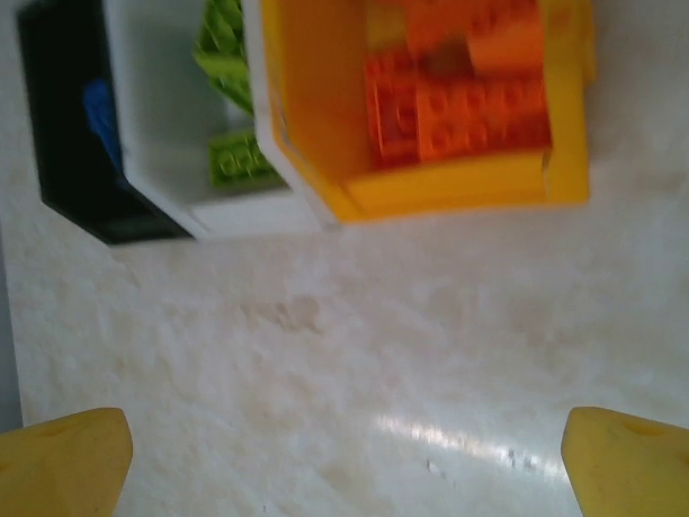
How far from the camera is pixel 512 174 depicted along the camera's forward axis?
0.587 feet

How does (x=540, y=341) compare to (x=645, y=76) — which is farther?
(x=540, y=341)

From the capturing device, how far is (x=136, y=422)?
17.52 inches

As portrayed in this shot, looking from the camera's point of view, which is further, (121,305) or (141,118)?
(121,305)

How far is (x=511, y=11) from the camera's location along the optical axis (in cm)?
17.6

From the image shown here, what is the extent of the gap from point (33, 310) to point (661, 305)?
649 millimetres

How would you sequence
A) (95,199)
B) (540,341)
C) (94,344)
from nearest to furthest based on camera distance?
(540,341)
(95,199)
(94,344)

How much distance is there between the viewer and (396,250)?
0.852ft

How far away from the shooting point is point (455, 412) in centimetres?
25.0

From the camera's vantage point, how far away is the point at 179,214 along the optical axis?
28.8 centimetres

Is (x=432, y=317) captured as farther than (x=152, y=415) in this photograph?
No

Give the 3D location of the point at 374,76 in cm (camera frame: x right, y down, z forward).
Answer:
(1.5, -9.0, 22.0)

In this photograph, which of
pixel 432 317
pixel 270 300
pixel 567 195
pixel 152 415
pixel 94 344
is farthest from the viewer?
pixel 94 344

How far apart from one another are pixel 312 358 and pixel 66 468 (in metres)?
0.235

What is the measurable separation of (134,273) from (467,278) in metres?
0.319

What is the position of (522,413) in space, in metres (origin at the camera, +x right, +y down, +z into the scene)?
(0.093, 0.081, 0.229)

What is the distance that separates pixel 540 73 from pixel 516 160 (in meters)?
0.043

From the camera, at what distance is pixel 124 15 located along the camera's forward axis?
0.260 m

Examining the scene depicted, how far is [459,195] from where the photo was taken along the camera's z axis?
196 millimetres

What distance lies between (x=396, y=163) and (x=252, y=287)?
161mm

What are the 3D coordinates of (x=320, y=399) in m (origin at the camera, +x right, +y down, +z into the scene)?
(-0.017, 0.097, 0.305)

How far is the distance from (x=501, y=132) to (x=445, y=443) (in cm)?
17.5

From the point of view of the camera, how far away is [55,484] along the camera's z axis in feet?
0.231
